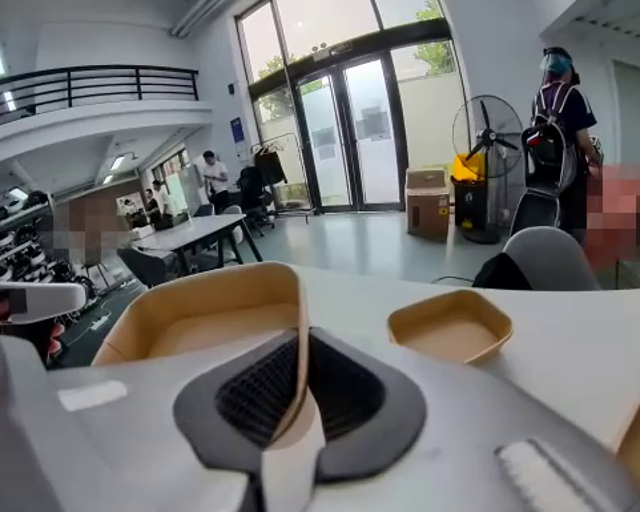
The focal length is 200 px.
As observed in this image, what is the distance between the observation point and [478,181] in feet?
6.471

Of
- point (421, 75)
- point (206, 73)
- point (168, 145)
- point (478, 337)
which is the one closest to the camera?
point (478, 337)

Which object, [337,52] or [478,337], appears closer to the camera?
[478,337]

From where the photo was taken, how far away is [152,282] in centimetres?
111.1

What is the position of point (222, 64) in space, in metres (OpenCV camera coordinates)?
(-1.864, -3.710, 2.597)

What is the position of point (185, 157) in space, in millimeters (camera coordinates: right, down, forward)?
(-3709, -2646, 4414)

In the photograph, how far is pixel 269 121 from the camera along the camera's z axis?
322.6cm

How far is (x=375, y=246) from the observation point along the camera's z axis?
90.13 inches

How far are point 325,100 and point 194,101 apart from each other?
2.670 m

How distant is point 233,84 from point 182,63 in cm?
156.6

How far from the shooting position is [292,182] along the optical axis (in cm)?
369.9

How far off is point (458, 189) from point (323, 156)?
2.158 meters

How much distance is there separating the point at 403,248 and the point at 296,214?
2364mm

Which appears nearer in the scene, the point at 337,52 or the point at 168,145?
the point at 337,52

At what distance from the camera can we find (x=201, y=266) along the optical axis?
1309 mm

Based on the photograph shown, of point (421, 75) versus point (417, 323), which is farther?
point (421, 75)

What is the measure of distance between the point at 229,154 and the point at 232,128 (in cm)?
56.5

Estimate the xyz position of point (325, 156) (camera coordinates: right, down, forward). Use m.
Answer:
(0.111, -1.708, 3.186)

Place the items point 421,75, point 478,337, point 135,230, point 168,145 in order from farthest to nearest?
point 168,145, point 421,75, point 135,230, point 478,337

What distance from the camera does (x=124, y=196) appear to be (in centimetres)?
428.0

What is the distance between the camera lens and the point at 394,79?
2.140 meters

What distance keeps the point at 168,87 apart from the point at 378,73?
13.154 ft

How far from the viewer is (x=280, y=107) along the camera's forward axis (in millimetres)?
2998
